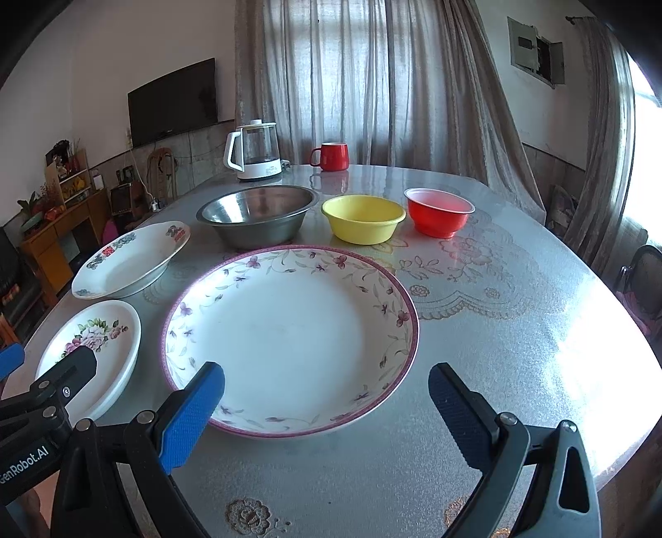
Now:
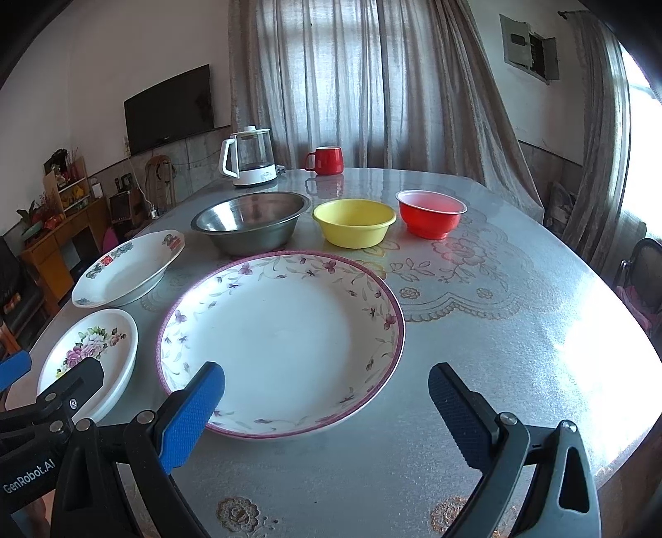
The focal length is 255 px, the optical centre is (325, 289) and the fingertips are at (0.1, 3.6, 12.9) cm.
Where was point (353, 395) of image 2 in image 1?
[367, 393]
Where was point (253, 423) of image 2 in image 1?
[264, 422]
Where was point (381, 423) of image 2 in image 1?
[394, 422]
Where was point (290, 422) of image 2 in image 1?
[304, 421]
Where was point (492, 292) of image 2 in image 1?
[499, 292]
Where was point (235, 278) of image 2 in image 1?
[242, 271]
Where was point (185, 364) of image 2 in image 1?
[190, 359]
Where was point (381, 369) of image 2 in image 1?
[396, 366]
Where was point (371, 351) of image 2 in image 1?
[384, 348]
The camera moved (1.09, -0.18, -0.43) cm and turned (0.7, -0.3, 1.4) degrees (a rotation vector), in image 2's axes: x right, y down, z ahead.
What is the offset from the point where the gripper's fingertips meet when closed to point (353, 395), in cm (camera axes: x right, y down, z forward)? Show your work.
In image 1: (367, 393)
Lens distortion: too large to triangulate
Depth ≈ 15.0 cm
Right of the camera ≈ 1.7 cm
Down from the camera ≈ 6.7 cm
From the fingertips = (right, down, depth) - fingertips = (1.7, 6.7, 15.0) - (0.1, 3.6, 12.9) = (1.6, 3.1, 2.1) cm
Between the fingers? no
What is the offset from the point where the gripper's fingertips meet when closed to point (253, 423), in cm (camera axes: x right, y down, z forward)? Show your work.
In image 1: (264, 422)
Lens distortion: too large to triangulate
Depth ≈ 13.7 cm
Right of the camera ≈ -4.5 cm
Down from the camera ≈ 8.3 cm
From the fingertips = (right, down, depth) - fingertips = (-4.5, 8.3, 13.7) - (0.1, 3.6, 12.9) = (-4.6, 4.7, 0.8) cm
Between the fingers? no
